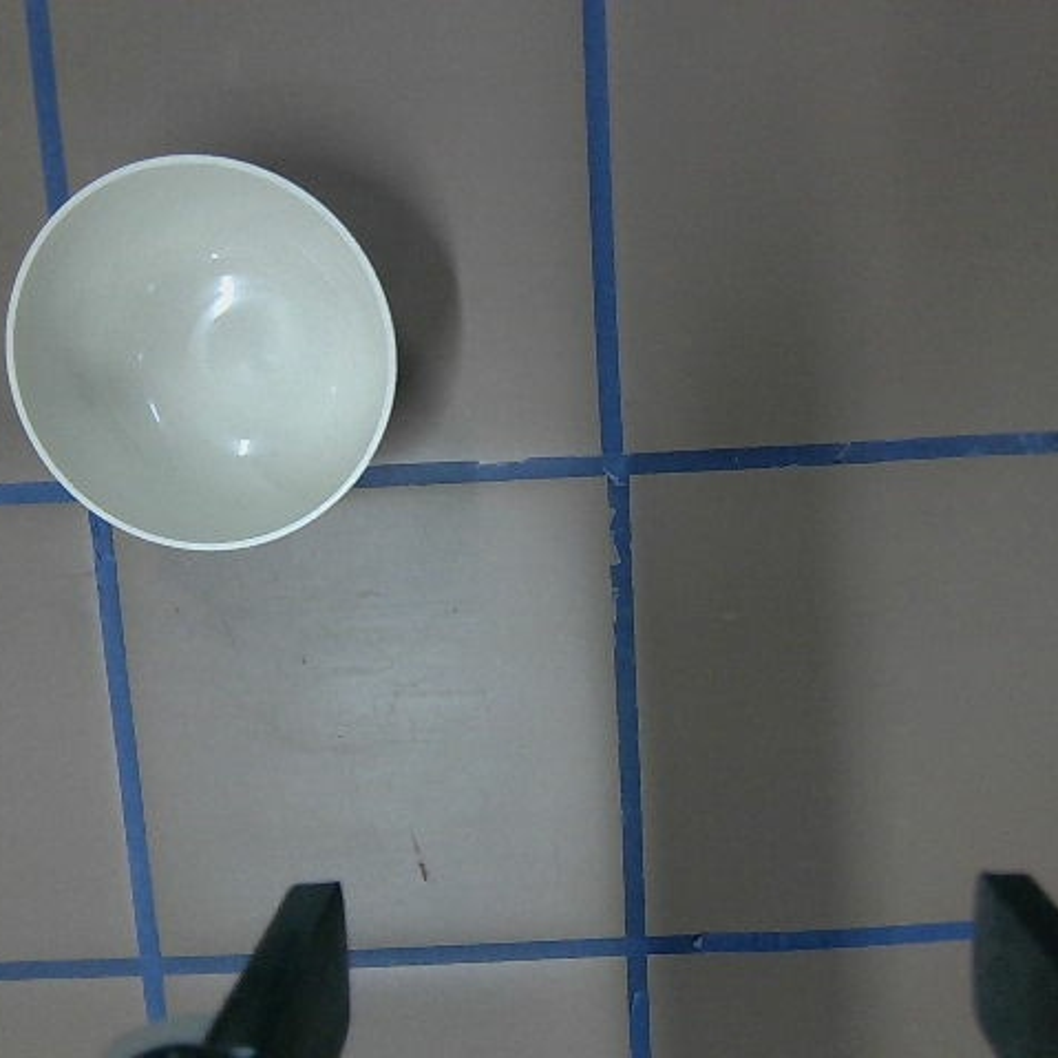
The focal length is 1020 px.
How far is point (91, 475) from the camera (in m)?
0.425
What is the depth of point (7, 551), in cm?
47.9
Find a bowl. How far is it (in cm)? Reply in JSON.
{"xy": [202, 341], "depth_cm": 46.1}
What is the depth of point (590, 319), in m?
0.461
